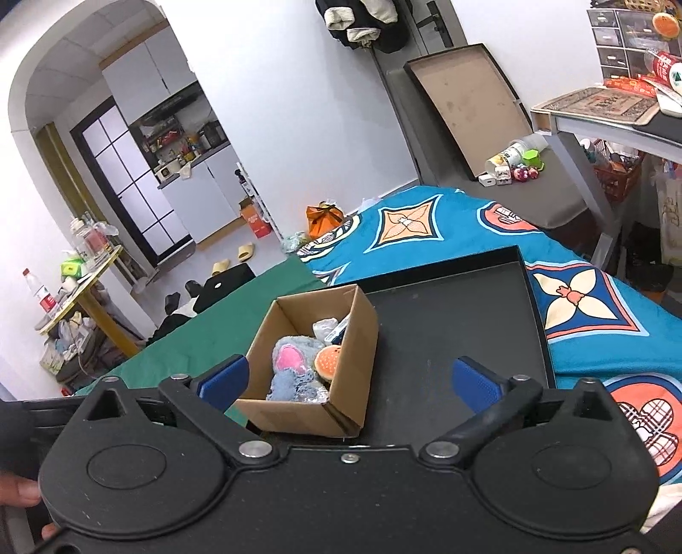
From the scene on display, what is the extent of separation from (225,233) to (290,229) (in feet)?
3.96

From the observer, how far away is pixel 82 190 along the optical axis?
7.586 ft

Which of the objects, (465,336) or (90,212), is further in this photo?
(90,212)

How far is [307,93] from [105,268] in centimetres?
127.8

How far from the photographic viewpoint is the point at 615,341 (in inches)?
11.39

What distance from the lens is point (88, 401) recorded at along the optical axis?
61 millimetres

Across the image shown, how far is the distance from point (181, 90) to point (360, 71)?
1735mm

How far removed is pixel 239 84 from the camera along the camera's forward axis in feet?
4.35

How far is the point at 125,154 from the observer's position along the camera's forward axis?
8.033 ft

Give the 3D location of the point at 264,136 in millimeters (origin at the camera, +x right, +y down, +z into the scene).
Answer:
(-454, -761, 1520)

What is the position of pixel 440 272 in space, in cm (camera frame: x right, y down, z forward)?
(15.1, -1.3, 51.5)

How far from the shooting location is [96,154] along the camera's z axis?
2304 mm

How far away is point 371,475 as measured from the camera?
0.05m

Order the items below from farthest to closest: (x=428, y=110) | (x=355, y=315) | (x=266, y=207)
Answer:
(x=266, y=207) > (x=428, y=110) > (x=355, y=315)

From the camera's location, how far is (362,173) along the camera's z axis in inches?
69.29

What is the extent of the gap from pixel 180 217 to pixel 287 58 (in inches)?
71.24

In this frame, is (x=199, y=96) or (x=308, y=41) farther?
(x=199, y=96)

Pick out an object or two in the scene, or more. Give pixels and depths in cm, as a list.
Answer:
- box [299,409]: 32.4 cm
- grey plush [294,362]: 40.8 cm
